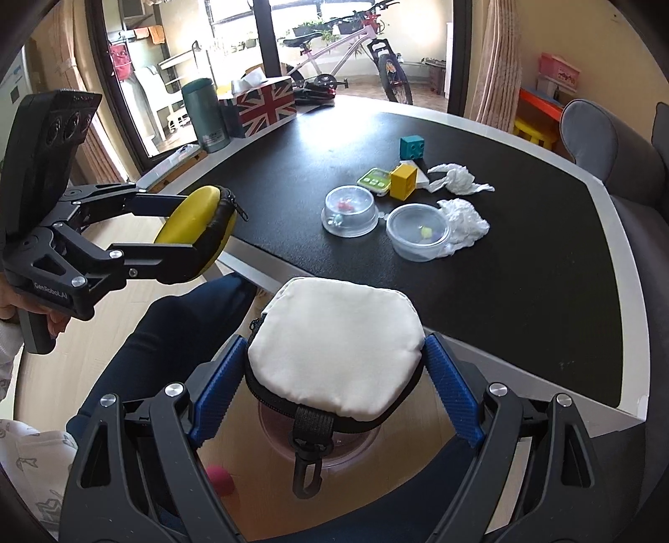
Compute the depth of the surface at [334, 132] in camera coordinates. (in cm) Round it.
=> 42 cm
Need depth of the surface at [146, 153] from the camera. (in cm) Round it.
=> 133 cm
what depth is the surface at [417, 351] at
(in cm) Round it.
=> 11 cm
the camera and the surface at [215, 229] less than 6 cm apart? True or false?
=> False
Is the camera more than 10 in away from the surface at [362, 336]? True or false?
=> False
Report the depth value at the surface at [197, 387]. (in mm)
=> 73 mm
